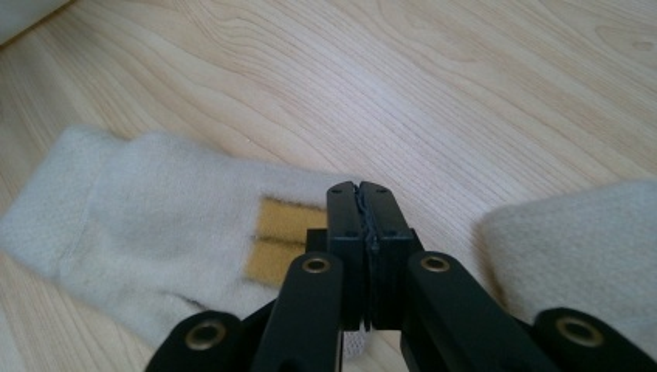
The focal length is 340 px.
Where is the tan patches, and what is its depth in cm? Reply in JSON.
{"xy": [281, 236], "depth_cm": 15.5}
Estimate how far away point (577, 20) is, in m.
0.187
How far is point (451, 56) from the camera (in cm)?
18.9
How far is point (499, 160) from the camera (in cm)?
16.4
